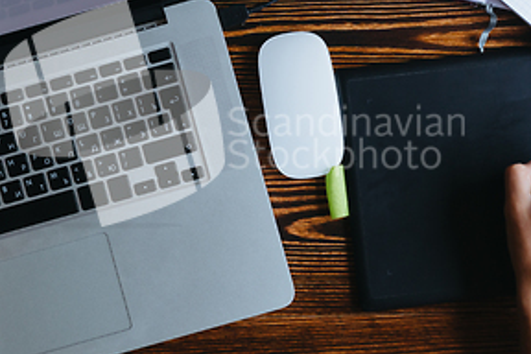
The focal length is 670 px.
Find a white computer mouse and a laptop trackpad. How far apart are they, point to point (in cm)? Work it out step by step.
White computer mouse: pixel (301, 104), depth ≈ 52.7 cm
Laptop trackpad: pixel (52, 299), depth ≈ 50.7 cm
Difference across the image ≈ 24.1 cm
Depth difference = 52.7 - 50.7 = 2.0 cm
Straight-line distance = √(difference across the image² + depth difference²) = √(24.1² + 2.0²) = 24.2 cm
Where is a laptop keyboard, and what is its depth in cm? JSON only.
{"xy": [28, 153], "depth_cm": 50.1}
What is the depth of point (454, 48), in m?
0.552
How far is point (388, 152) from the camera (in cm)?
53.3
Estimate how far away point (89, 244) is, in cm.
50.6
